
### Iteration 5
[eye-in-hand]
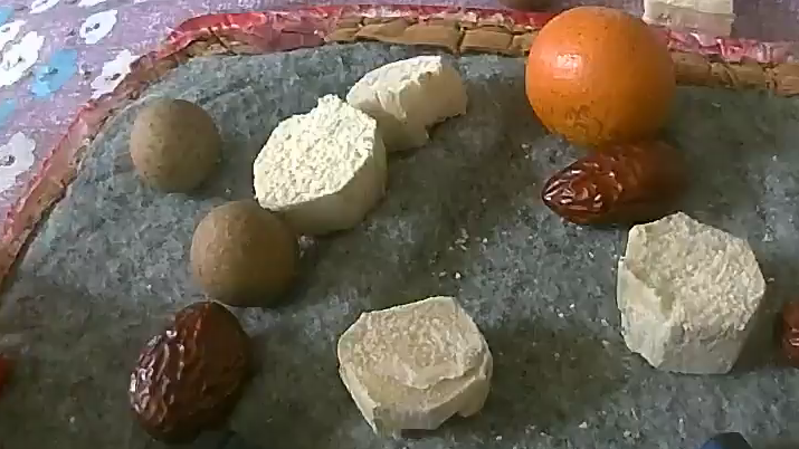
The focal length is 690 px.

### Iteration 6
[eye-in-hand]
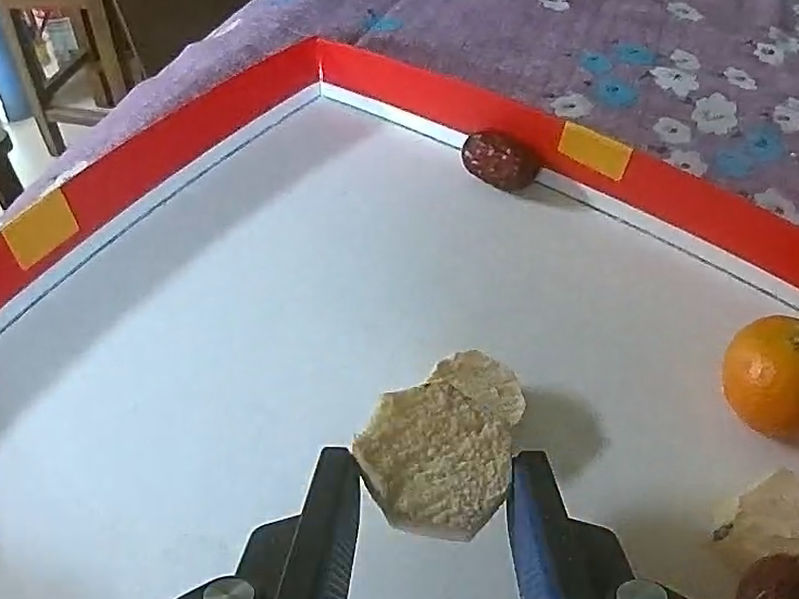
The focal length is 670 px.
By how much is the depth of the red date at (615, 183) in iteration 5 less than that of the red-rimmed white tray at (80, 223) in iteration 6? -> 5.7 cm
